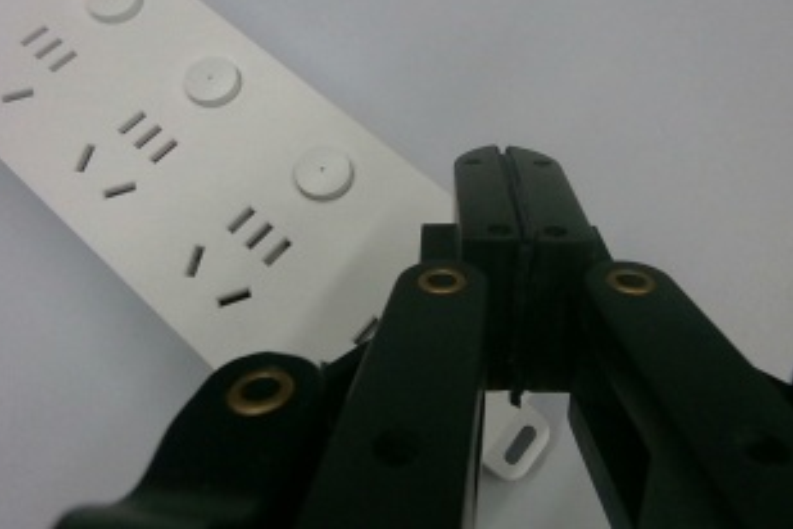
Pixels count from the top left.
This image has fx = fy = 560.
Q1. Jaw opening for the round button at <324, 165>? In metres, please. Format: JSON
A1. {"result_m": 0.014}

